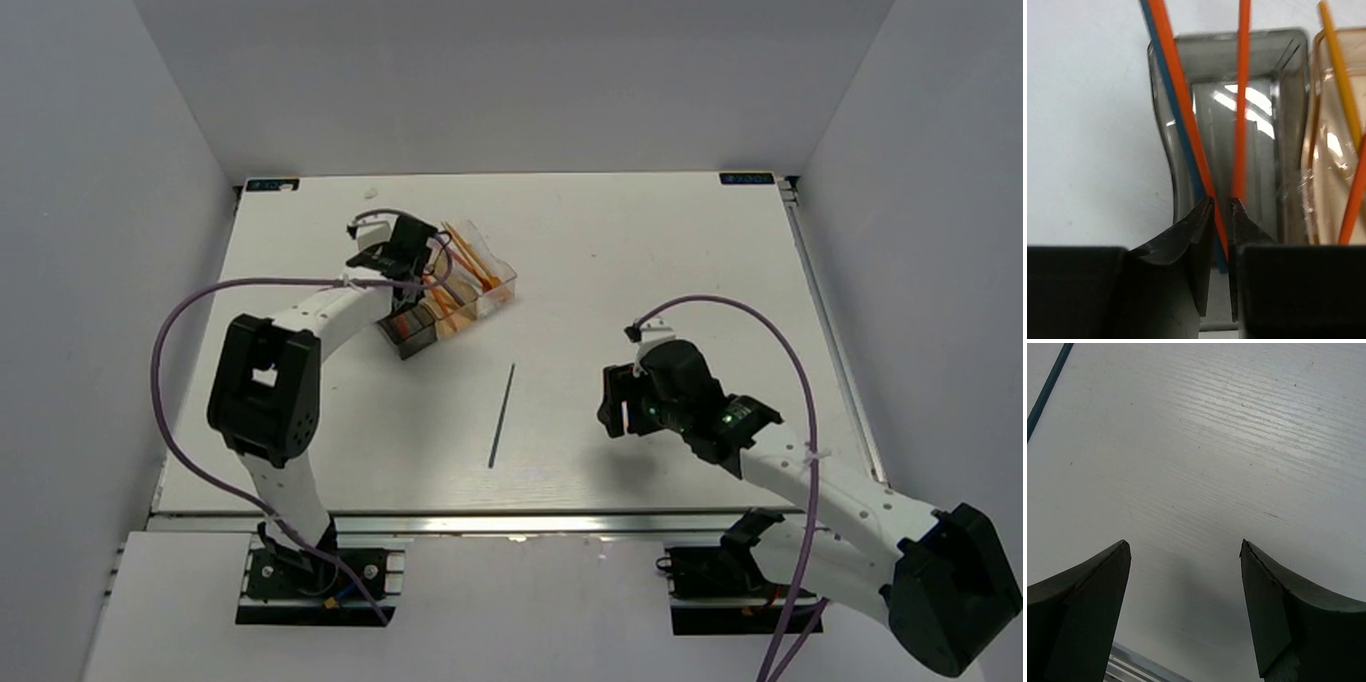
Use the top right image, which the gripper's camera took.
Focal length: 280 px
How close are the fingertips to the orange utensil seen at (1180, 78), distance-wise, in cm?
6.8 centimeters
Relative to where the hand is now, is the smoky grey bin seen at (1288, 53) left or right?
right
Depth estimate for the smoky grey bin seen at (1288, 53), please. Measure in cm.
15.1 centimeters
